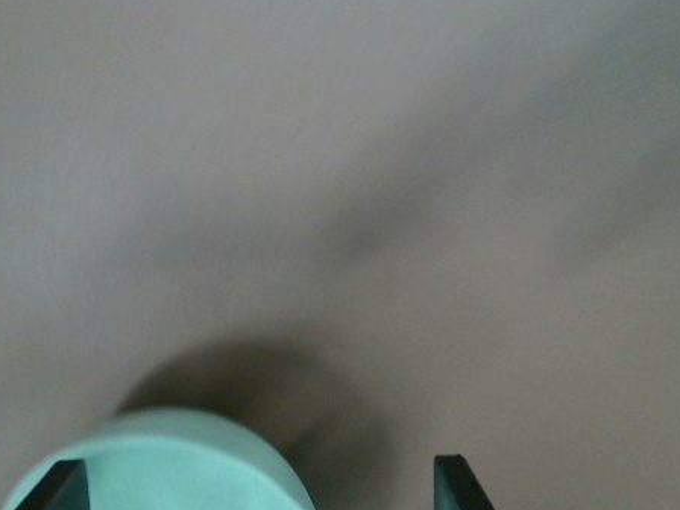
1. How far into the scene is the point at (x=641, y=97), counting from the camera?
0.229 metres.
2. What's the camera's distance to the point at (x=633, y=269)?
0.250 metres.
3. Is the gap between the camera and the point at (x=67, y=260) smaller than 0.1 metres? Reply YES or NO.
NO.
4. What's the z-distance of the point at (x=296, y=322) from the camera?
0.254 metres.
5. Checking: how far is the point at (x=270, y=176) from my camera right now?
0.235 metres.
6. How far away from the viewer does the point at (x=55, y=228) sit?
0.240 metres.
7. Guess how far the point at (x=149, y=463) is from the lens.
0.248 metres.
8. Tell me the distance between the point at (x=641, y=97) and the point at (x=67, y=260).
0.240 metres.
